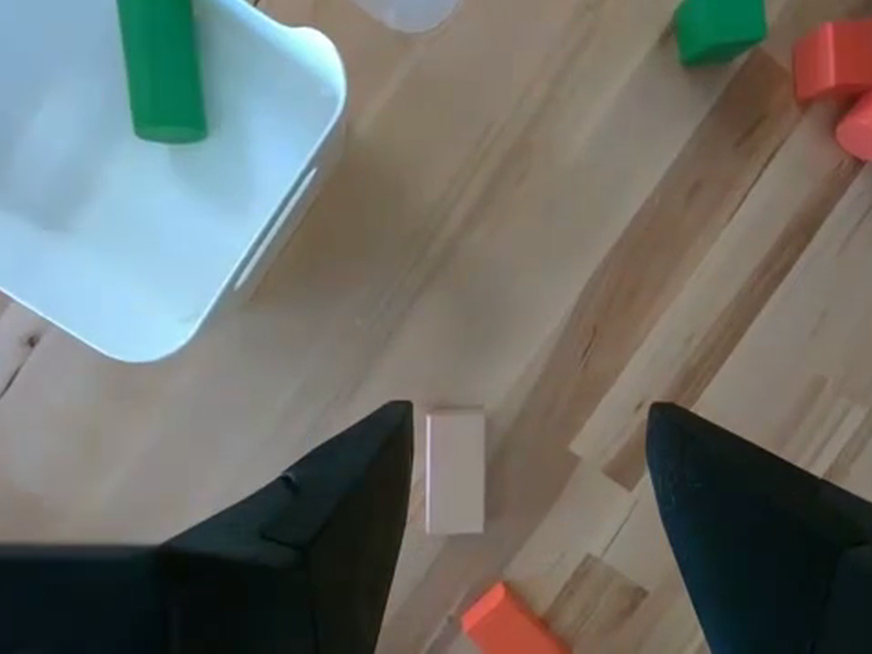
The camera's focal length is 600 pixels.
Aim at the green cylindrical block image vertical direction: up
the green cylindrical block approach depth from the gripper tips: 18.2 cm
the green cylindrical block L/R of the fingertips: left
